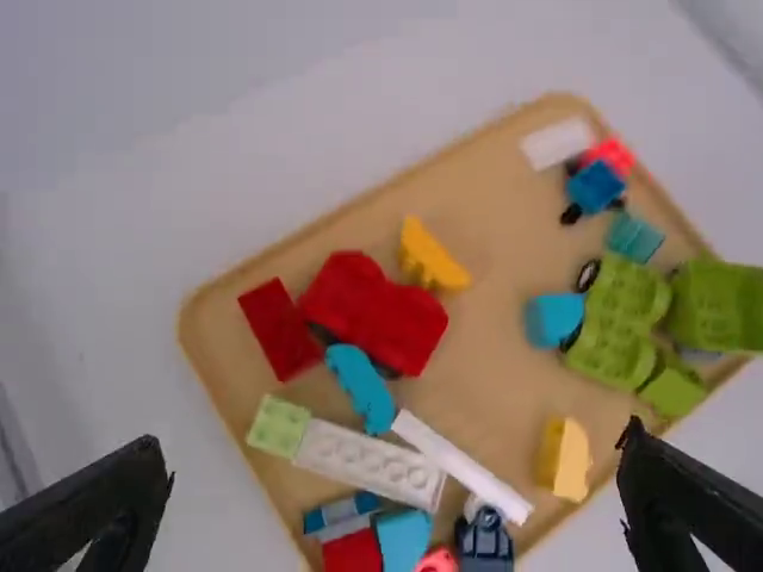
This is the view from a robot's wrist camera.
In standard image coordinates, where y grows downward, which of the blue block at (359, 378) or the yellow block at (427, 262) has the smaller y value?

The yellow block.

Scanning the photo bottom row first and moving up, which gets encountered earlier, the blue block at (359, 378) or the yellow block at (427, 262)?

The blue block.

